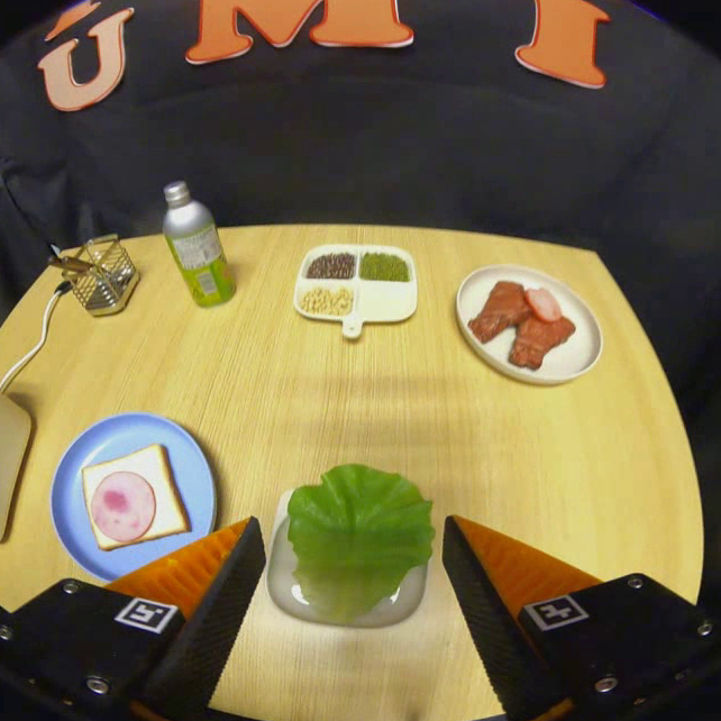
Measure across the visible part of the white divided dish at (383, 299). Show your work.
Physical size ≈ 16.2 cm
Edge pixels: (293, 291), (417, 291)
Apparent size = 417 - 293 = 124 px
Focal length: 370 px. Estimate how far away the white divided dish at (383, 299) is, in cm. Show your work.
Distance = focal length * physical size / apparent size = 370 * 16.2 / 124 = 48.3 cm
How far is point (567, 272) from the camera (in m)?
0.523
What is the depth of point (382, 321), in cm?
43.5
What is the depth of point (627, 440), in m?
0.335
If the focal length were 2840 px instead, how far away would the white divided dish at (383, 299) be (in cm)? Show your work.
Distance = focal length * physical size / apparent size = 2840 * 16.2 / 124 = 371.0 cm
